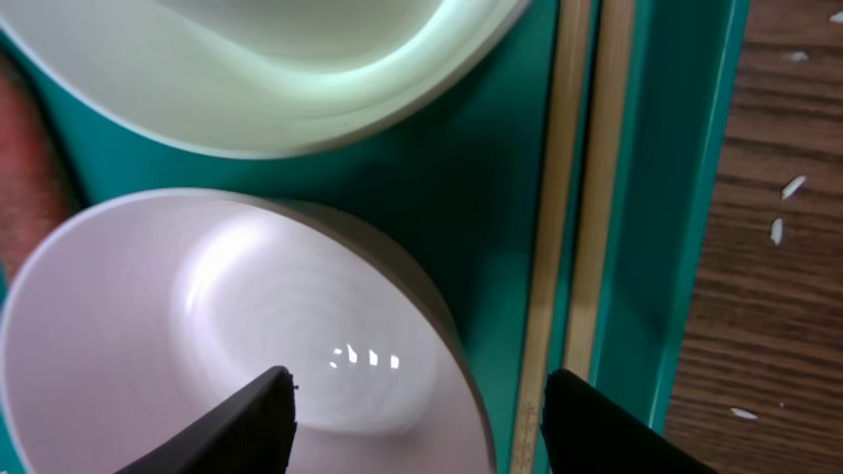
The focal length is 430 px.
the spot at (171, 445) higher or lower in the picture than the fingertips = lower
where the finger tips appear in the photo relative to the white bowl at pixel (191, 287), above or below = below
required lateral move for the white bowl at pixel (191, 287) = left
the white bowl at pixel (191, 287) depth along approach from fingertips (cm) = 4
